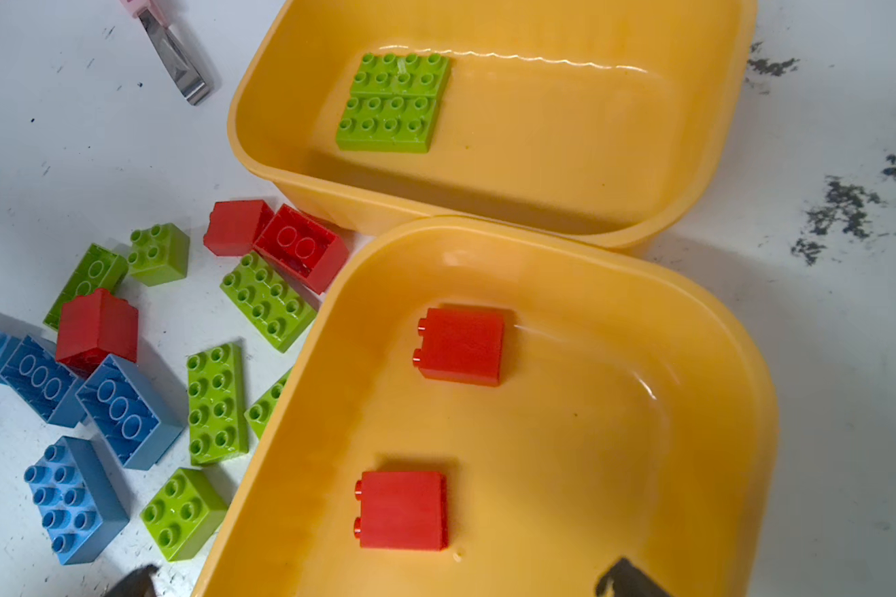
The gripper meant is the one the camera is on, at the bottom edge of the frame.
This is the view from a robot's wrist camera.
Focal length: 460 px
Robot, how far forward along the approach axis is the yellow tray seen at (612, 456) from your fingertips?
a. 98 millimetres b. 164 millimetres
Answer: a
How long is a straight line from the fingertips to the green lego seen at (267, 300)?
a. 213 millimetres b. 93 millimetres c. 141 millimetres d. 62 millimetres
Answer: a
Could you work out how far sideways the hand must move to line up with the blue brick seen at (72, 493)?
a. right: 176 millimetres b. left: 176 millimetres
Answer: b
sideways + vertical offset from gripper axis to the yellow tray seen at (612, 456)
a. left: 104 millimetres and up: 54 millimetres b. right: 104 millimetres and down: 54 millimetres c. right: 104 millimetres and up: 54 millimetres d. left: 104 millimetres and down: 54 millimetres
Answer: b
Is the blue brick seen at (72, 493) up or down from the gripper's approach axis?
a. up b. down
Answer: b
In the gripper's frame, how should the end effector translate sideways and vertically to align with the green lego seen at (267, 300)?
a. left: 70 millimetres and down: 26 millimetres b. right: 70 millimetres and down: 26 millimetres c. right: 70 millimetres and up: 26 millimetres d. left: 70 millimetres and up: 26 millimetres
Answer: a
